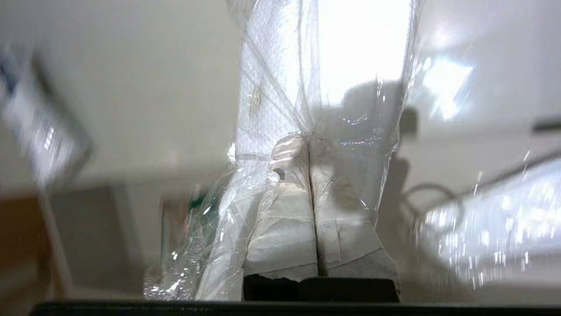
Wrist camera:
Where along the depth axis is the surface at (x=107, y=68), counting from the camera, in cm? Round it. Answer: 36 cm.
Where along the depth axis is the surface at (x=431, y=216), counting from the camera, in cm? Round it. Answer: 43 cm.
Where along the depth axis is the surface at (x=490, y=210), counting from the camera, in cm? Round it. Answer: 38 cm.
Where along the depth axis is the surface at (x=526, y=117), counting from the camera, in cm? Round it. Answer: 36 cm.
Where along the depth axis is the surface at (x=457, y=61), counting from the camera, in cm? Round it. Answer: 38 cm.
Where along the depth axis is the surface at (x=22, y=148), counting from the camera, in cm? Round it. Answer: 47 cm.
